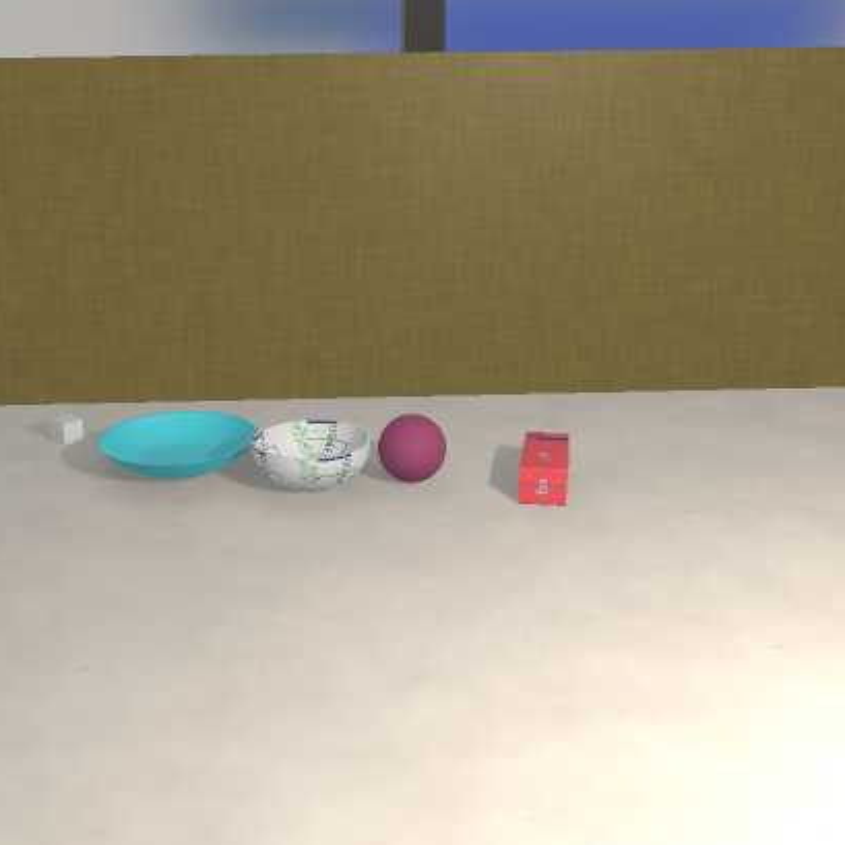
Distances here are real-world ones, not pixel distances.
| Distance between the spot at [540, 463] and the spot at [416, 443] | 10.0 cm |
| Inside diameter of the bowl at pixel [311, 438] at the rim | 9.2 cm |
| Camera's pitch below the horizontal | 19 degrees |
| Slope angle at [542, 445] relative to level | 0 degrees |
